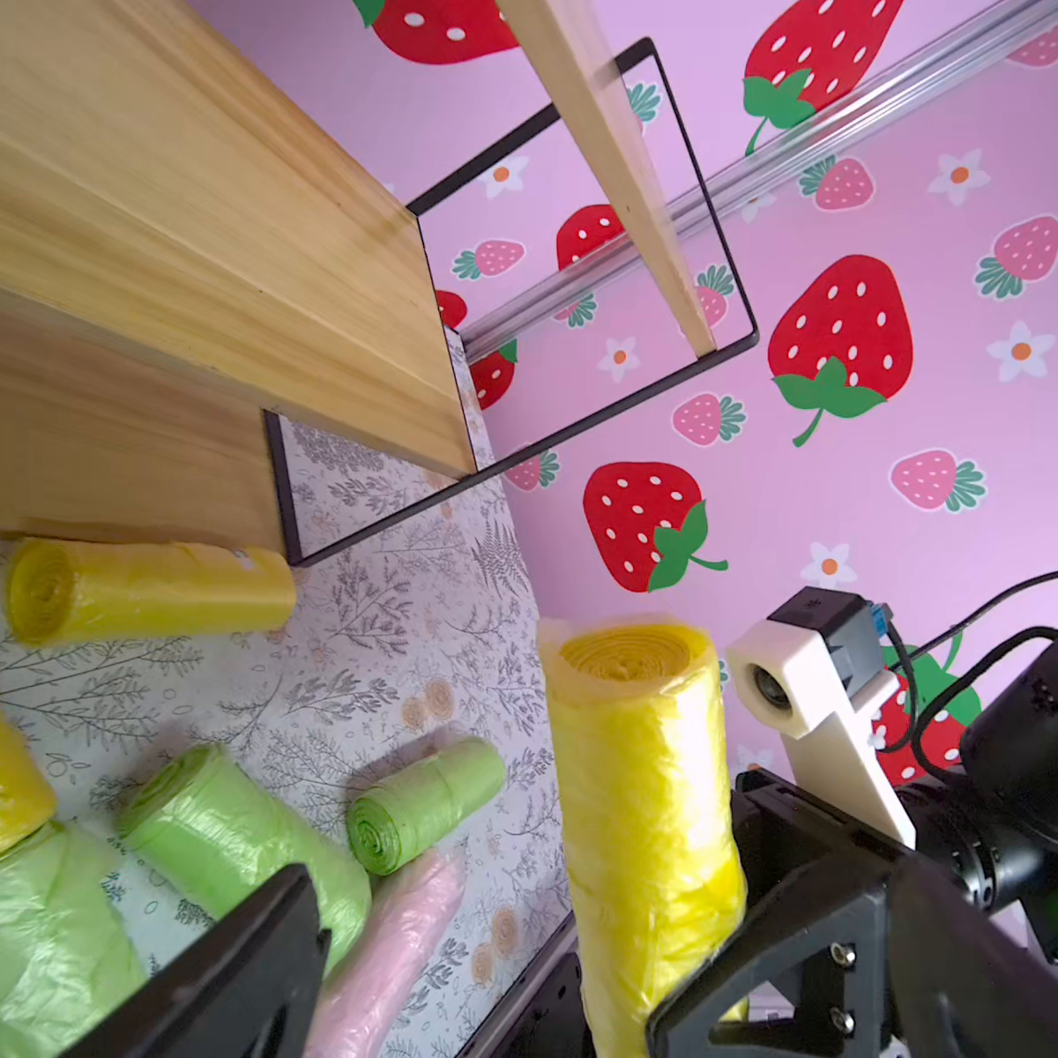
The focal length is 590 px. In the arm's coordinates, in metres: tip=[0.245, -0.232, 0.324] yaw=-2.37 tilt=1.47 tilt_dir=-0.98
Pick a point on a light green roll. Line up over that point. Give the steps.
Light green roll: at (204, 824)
Spot straight below the gripper: (104, 1027)
Offset right in the image ≈ 0.058 m
Offset up in the image ≈ 0.108 m
Image right, in the arm's axes = (cos(yaw), sin(yaw)) = (cos(-2.37), sin(-2.37)) = (-0.717, -0.697)
Image up, in the arm's axes = (-sin(yaw), cos(yaw)) = (0.697, -0.717)
Move = offset right · image right + offset up · image up = 0.058 · (-0.717, -0.697) + 0.108 · (0.697, -0.717) = (0.034, -0.118) m
Target = tip + move = (0.245, -0.232) + (0.034, -0.118) = (0.279, -0.350) m
Length of the move = √(0.034² + (-0.118)²) = 0.123 m
Lined up to begin with (within 0.02 m)? 0.123 ≥ 0.02, so no
